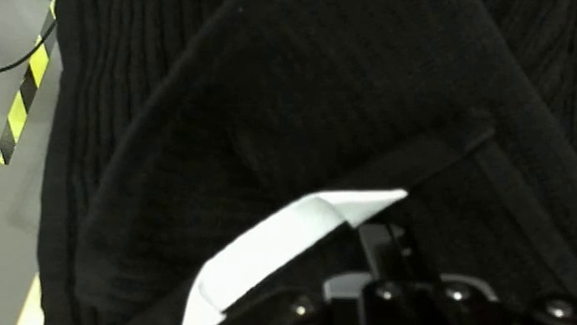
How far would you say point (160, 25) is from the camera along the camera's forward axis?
0.753ft

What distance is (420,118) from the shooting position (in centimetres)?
19.1

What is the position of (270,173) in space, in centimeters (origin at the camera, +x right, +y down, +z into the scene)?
(-0.6, 0.4, 19.7)

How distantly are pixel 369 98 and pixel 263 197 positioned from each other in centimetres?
4.6

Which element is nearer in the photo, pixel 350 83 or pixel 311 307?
pixel 311 307

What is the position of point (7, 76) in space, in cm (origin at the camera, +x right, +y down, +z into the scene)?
(-66.5, -20.2, 146.4)

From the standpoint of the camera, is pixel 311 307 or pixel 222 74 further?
pixel 222 74

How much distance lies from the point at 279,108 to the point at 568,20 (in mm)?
88

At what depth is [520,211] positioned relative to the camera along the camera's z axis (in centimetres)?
17.7

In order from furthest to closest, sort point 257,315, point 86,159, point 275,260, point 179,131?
point 86,159
point 179,131
point 275,260
point 257,315

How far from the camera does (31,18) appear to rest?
4.772ft

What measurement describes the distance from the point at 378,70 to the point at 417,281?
80 millimetres

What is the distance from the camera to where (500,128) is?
17.9cm

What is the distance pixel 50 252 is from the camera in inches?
9.10

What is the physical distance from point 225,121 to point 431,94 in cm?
6.5

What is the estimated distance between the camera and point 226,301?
0.170 m

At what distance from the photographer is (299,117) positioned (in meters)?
0.197
